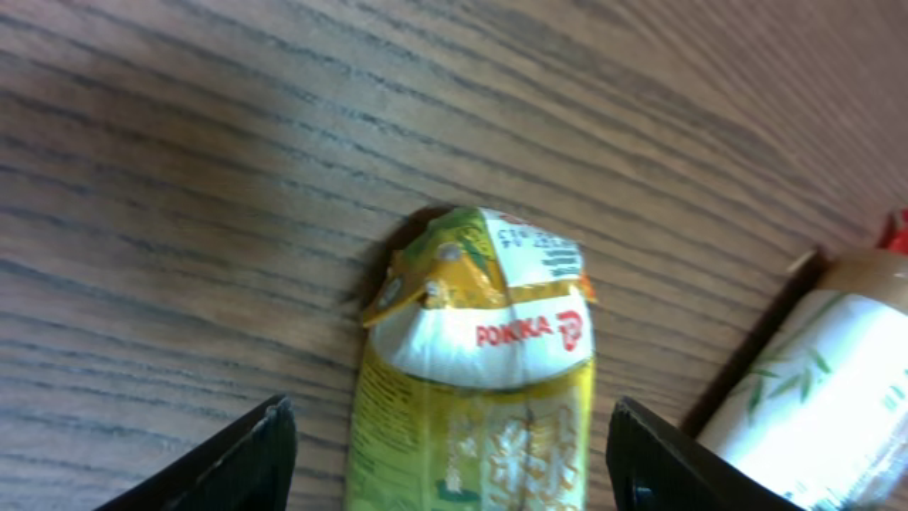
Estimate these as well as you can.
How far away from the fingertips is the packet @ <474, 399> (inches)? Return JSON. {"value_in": 0.4}
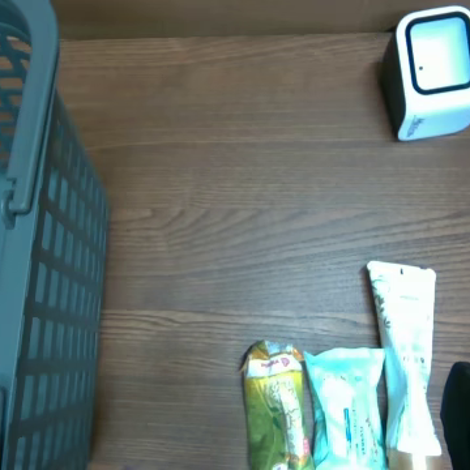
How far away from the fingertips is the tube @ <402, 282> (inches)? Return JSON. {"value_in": 16.2}
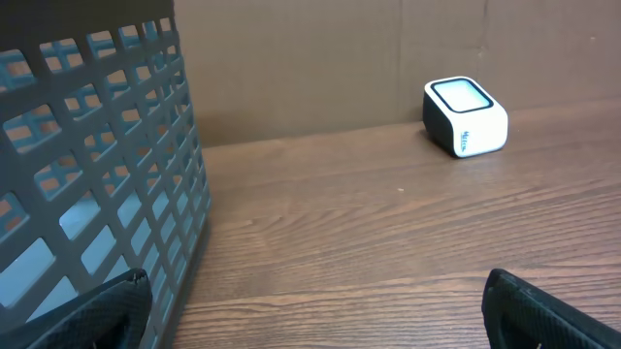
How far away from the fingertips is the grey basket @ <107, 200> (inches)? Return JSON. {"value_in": 5.6}
